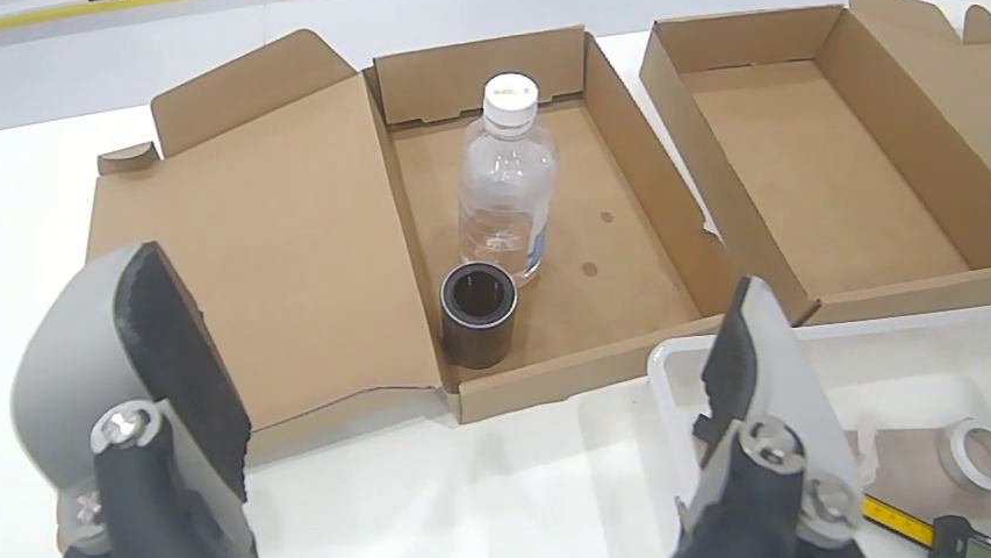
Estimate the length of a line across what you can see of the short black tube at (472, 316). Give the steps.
Actual size ≈ 4.7 cm
Opposite edges: (442, 316), (515, 316)
Size in pixels = 515 − 442 = 73 px
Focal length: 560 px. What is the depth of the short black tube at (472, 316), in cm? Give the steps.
Depth = focal length × actual size ÷ size in pixels = 560 × 4.7 ÷ 73 = 36.1 cm
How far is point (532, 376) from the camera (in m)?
0.344
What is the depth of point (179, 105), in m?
0.494
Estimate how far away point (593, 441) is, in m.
0.383
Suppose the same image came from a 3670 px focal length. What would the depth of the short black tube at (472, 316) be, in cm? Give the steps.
Depth = focal length × actual size ÷ size in pixels = 3670 × 4.7 ÷ 73 = 236.3 cm
